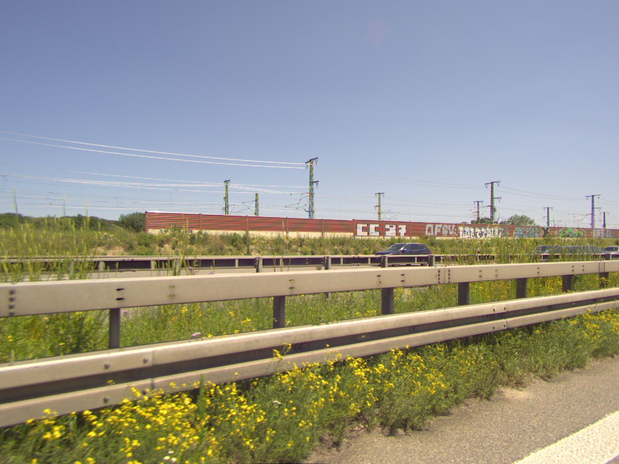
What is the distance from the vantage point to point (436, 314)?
392 centimetres

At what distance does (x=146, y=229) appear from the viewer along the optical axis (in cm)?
3348

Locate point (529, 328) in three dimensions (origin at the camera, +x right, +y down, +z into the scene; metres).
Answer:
(2.77, 1.17, 4.94)

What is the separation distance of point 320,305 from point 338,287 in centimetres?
134

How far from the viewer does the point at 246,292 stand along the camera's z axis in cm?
295

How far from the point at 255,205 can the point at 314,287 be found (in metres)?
59.5

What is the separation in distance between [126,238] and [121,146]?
16863 millimetres

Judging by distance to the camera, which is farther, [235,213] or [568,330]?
[235,213]

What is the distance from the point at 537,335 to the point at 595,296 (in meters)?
2.21

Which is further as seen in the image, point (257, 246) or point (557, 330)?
point (257, 246)

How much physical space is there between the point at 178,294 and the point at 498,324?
374 cm

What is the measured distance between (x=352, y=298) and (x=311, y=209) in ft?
165

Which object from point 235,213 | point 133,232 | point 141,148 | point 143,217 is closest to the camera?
point 133,232

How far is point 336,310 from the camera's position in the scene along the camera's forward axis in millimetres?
4809

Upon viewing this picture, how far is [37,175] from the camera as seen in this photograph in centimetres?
5854

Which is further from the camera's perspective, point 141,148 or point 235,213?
point 141,148

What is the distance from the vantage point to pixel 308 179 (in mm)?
56071

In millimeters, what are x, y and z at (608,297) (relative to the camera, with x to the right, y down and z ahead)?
(4714, 995, 6254)

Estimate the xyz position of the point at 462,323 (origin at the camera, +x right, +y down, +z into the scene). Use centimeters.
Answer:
(164, 94, 417)

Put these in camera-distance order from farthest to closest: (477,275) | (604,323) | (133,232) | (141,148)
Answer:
(141,148) → (133,232) → (604,323) → (477,275)

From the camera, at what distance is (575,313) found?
17.0ft

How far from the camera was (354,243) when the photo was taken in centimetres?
4418

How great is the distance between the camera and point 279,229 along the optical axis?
137 feet
